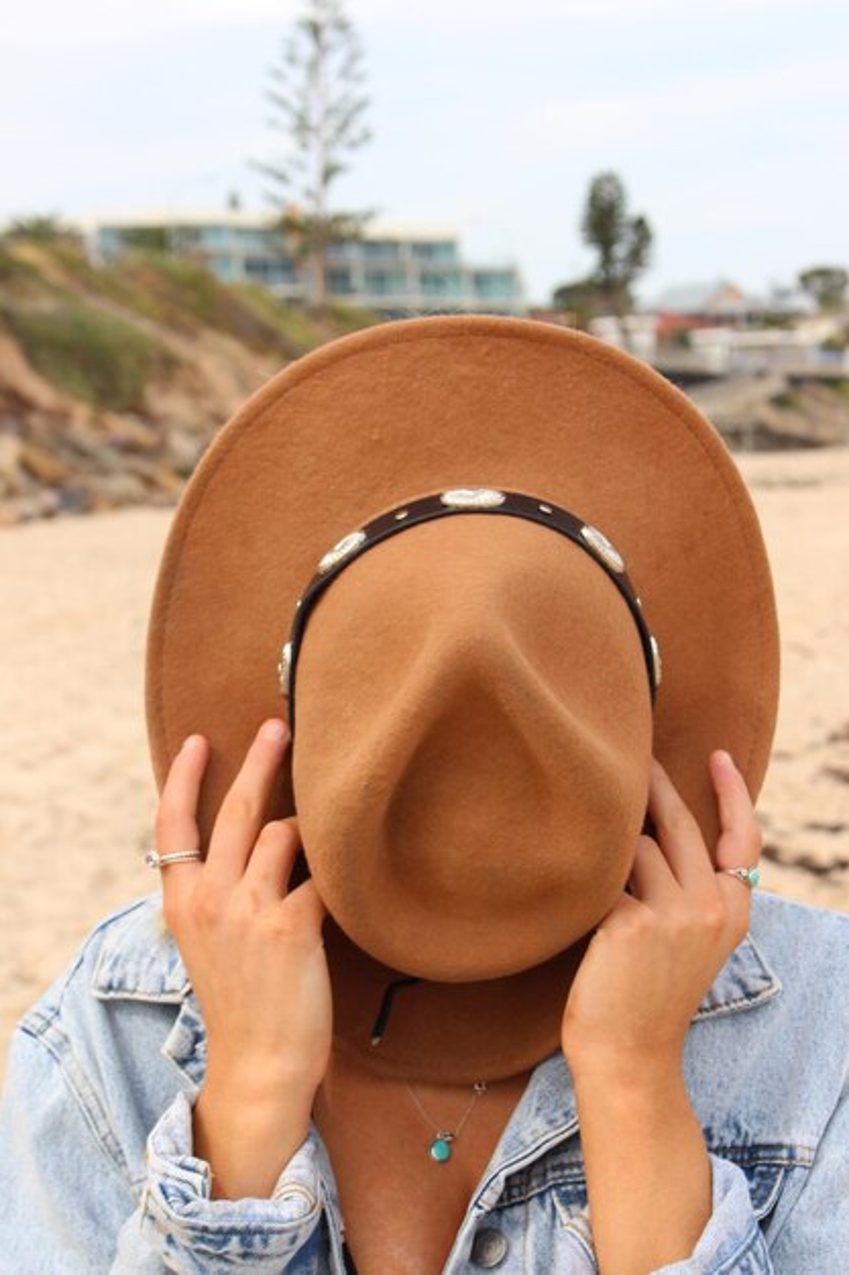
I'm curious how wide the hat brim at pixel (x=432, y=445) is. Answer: Probably around 329 mm.
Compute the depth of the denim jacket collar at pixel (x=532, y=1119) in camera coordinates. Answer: 1113 mm from the camera.
